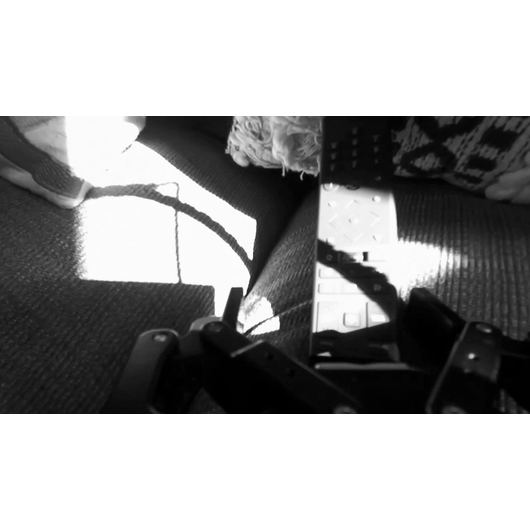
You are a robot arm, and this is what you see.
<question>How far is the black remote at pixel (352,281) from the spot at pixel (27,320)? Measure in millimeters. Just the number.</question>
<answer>177</answer>
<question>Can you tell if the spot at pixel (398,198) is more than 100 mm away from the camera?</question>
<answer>Yes</answer>
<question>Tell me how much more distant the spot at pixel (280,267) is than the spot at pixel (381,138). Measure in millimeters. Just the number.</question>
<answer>40</answer>
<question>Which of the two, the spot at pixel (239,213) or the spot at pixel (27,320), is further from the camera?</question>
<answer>spot at pixel (239,213)</answer>
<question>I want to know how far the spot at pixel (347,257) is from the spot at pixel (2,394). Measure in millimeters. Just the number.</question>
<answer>190</answer>
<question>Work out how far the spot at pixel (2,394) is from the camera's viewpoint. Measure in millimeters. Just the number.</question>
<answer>151</answer>
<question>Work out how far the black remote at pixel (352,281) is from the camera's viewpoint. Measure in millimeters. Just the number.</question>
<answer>162</answer>
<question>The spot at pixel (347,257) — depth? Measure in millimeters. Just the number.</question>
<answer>169</answer>
